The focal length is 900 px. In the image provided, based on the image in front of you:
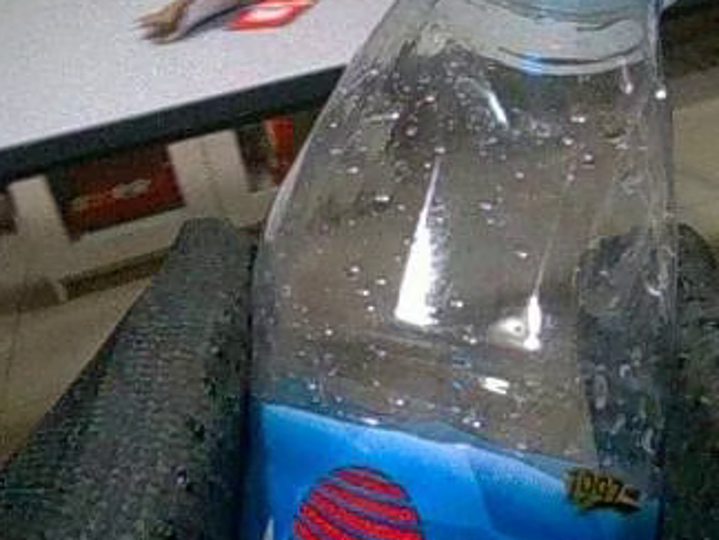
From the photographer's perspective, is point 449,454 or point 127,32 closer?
point 449,454

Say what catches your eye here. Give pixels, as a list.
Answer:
- clear plastic bottle (487, 310)

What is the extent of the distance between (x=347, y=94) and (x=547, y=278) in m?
0.028

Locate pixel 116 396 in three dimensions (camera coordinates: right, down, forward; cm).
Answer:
(-1.8, 0.9, 6.8)

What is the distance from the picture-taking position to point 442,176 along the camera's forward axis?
7.8 cm

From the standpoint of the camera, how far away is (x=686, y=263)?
0.284ft

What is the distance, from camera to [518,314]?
0.238 ft

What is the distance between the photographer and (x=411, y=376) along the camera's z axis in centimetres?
7.1

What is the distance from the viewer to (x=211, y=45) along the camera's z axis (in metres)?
0.624

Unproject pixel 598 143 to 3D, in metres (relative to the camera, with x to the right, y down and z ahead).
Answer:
(0.021, -0.011, 0.079)

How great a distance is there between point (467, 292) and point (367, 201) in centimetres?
1.2

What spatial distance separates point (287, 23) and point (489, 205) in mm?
589

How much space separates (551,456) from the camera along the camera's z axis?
6.9 cm

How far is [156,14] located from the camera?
0.685 metres

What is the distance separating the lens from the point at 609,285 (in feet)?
0.248

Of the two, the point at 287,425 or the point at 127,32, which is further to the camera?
the point at 127,32
